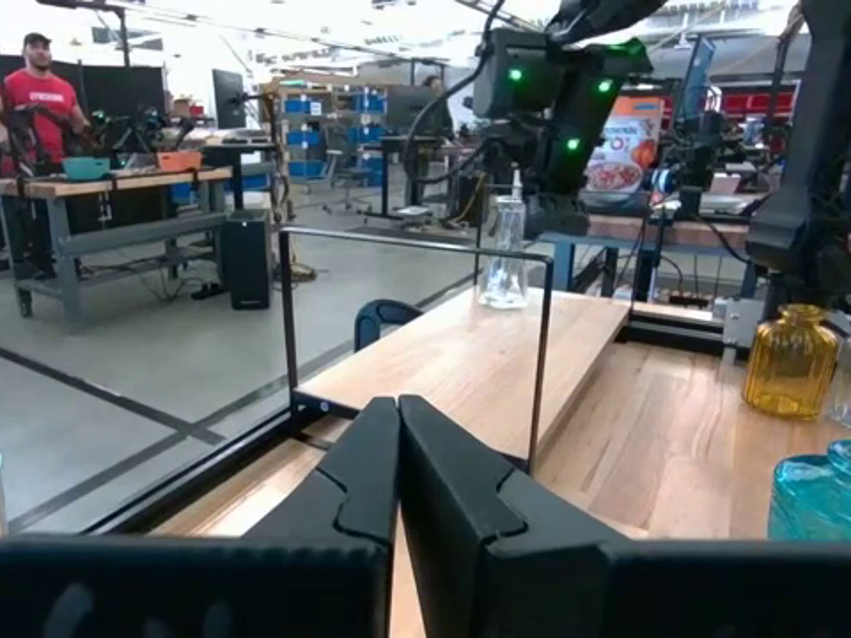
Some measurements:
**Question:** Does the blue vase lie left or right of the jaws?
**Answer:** Right.

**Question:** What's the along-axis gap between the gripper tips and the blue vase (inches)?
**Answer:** 6 inches.

